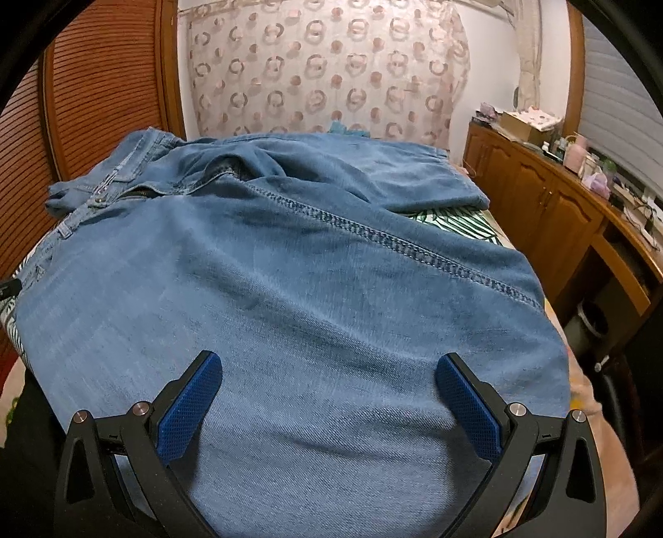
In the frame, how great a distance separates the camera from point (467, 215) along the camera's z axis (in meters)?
0.250

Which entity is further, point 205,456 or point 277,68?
point 277,68

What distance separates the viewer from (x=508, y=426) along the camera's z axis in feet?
0.190

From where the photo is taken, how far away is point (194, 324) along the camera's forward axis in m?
0.135

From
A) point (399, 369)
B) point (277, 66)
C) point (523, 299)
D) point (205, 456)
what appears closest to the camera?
point (205, 456)

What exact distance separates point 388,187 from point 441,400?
0.213 m

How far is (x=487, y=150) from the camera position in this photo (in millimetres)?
1424

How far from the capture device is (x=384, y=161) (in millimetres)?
318

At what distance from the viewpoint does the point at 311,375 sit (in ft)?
0.387

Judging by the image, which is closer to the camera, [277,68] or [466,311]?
[466,311]

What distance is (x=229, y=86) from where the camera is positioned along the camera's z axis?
1557mm

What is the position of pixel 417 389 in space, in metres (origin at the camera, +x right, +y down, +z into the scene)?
(0.042, 0.047, 0.108)

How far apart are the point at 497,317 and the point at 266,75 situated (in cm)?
221.8

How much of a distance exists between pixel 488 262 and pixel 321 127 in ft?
6.754

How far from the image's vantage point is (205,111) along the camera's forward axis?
169.5 centimetres

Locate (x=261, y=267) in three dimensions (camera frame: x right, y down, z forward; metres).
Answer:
(-0.041, -0.012, 0.165)

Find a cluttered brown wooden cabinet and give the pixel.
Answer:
[551,206]

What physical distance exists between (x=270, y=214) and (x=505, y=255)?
185 mm

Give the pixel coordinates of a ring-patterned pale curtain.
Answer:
(327,78)
